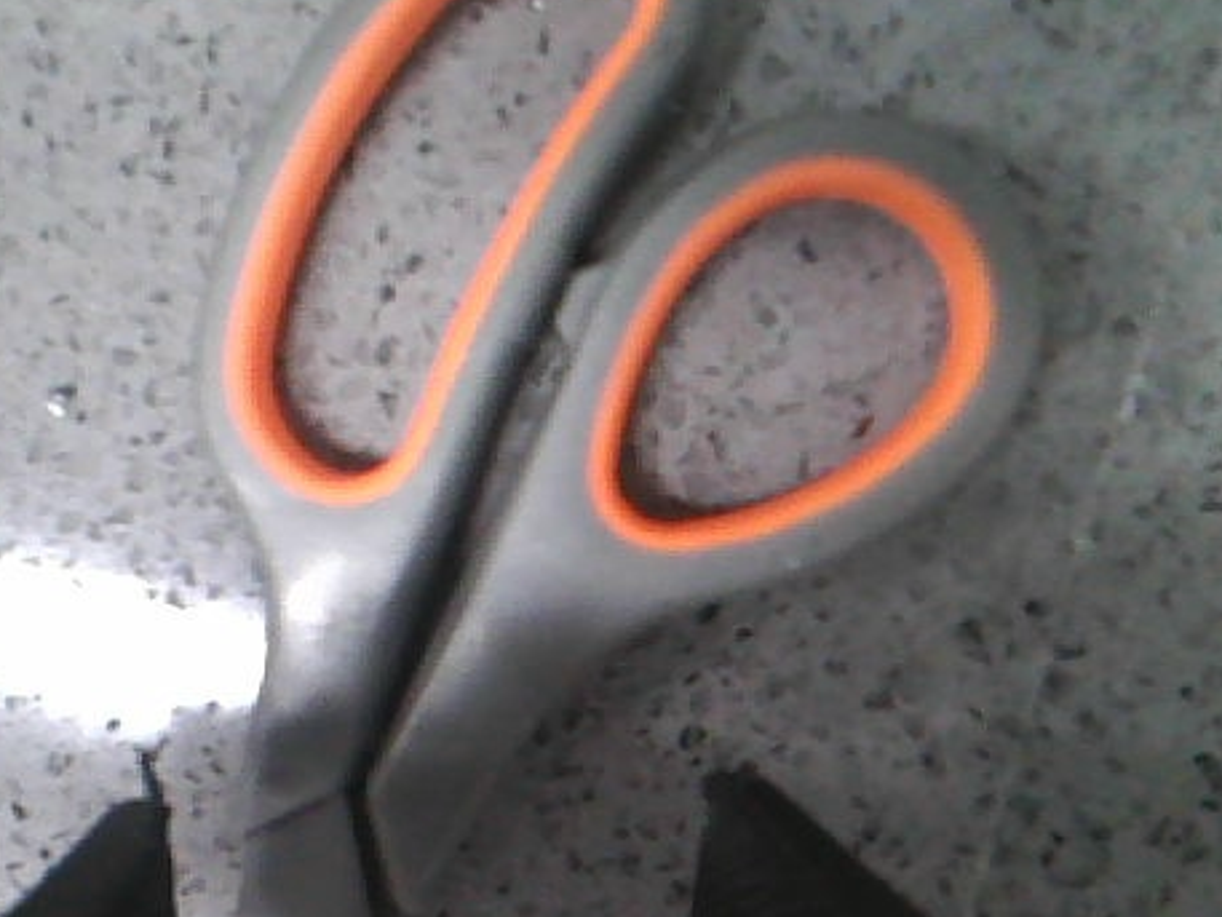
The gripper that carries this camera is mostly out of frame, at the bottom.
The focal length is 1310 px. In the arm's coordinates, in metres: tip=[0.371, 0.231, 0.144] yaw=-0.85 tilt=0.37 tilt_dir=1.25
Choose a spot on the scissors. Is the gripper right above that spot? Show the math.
Scissors: at (418, 645)
Where the gripper would land: (476, 842)
Gap right in the picture ~ -0.005 m
Gap up in the picture ~ 0.020 m
Picture right, in the arm's axes = (cos(yaw), sin(yaw)) = (cos(-0.85), sin(-0.85)) = (0.660, -0.751)
Picture up, in the arm's axes = (-sin(yaw), cos(yaw)) = (0.751, 0.660)
Move = gap right * picture right + gap up * picture up = -0.005 * (0.660, -0.751) + 0.020 * (0.751, 0.660) = (0.012, 0.017) m
New position = tip + move = (0.371, 0.231) + (0.012, 0.017) = (0.383, 0.248) m
Length of the move = sqrt(0.012**2 + 0.017**2) = 0.021 m
Lined up (within 0.02 m)? 0.021 >= 0.02, so no
